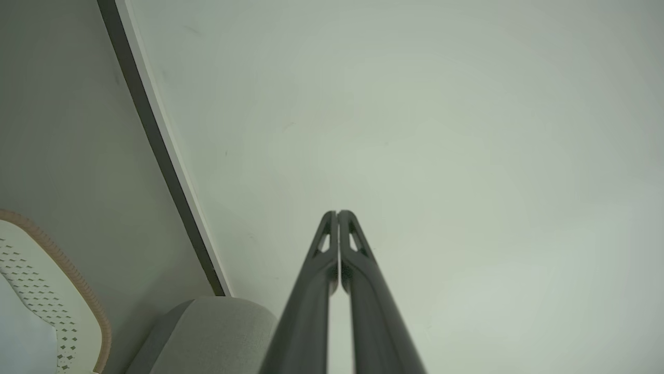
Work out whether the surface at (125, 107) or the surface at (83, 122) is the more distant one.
the surface at (125, 107)
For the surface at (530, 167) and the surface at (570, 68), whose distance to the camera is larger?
the surface at (530, 167)
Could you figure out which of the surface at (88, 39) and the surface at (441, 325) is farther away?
the surface at (441, 325)
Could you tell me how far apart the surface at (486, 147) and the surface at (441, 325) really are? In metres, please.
about 0.749 m
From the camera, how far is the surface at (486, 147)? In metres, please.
about 0.629 m
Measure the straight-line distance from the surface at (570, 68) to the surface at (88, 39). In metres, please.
about 1.013 m
